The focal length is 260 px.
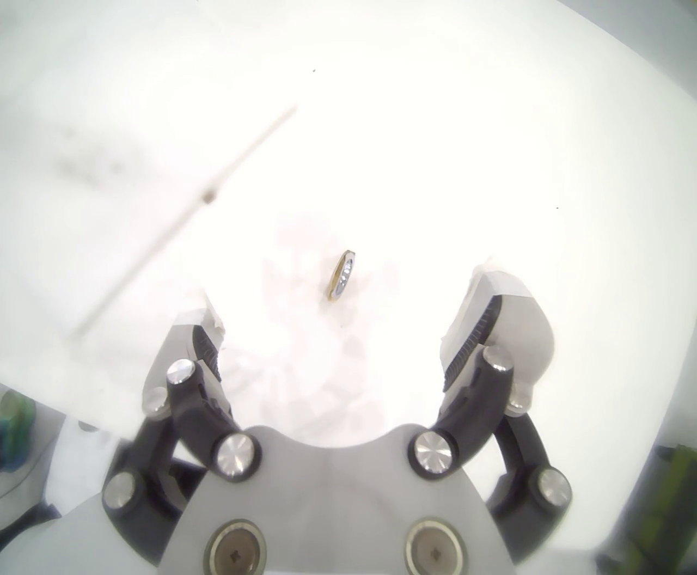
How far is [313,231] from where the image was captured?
243 millimetres

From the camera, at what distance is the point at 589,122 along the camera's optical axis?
260 millimetres

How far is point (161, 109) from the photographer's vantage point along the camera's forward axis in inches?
9.03

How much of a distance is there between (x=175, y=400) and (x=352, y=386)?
0.198 m

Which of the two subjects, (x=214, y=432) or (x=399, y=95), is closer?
(x=214, y=432)

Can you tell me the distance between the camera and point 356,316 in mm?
248

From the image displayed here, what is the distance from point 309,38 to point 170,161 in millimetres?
176

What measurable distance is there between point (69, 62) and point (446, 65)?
36.7 centimetres

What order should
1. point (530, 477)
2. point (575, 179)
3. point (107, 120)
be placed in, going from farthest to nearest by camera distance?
point (575, 179)
point (107, 120)
point (530, 477)

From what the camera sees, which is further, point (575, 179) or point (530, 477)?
point (575, 179)

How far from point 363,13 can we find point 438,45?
0.262 ft

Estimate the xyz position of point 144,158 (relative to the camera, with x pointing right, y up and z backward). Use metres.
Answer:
(-0.179, 0.107, -0.229)

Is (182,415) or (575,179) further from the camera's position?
(575,179)

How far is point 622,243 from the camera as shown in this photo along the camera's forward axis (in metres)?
0.267

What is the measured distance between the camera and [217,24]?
0.231 meters

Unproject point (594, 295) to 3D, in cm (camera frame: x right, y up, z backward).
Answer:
(27.4, -2.1, -26.6)

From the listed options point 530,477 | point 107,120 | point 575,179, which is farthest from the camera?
point 575,179

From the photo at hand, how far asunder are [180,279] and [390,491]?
0.244 m

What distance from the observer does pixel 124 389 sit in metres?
0.232

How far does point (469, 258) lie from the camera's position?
0.255 metres

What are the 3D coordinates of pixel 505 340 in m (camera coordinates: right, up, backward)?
(0.048, -0.019, -0.075)

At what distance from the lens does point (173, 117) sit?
23.0 cm

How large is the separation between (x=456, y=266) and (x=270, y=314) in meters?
0.185
